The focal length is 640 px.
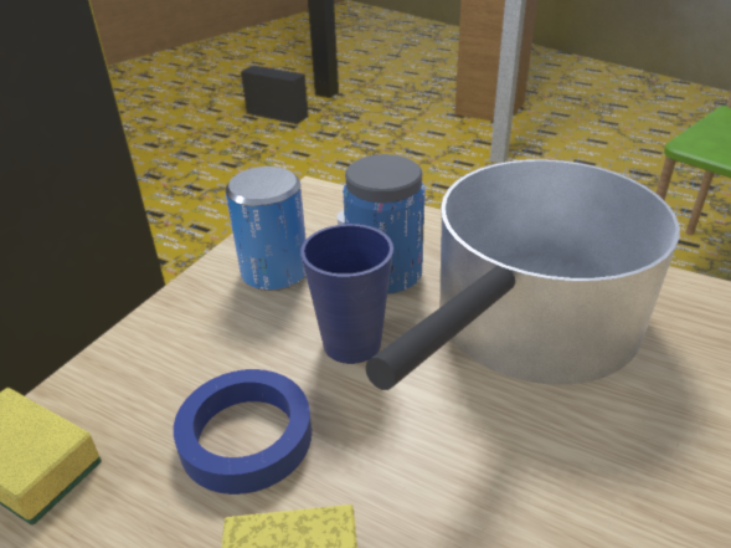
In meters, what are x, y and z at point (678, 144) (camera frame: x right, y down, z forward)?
(0.860, -0.355, 1.771)

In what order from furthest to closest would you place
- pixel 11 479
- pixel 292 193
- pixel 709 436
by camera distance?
pixel 292 193, pixel 709 436, pixel 11 479

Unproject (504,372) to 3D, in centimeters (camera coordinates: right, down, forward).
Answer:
(12.2, 8.6, 56.4)

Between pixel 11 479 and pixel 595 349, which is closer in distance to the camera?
pixel 11 479

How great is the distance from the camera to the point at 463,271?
54.0cm

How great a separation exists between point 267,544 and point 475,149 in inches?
101.19

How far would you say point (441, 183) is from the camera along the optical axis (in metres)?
2.58

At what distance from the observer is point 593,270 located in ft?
2.23

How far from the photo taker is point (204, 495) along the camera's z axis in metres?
0.48

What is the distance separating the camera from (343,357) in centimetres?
57.7

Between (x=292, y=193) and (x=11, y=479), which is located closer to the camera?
(x=11, y=479)

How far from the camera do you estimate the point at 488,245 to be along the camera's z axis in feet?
2.26

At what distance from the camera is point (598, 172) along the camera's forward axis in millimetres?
626

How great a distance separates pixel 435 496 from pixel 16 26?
0.78 m

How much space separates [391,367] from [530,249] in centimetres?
37.3

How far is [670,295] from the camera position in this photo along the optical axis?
648 millimetres

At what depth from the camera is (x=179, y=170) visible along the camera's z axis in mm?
2730

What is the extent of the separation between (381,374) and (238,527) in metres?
0.14

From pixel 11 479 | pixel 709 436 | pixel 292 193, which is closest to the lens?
pixel 11 479

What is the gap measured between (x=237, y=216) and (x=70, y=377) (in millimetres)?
210

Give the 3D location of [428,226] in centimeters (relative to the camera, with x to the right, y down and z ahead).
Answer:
(7.5, -5.6, 76.3)

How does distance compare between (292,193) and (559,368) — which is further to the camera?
(292,193)

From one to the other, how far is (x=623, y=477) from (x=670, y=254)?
0.18 meters
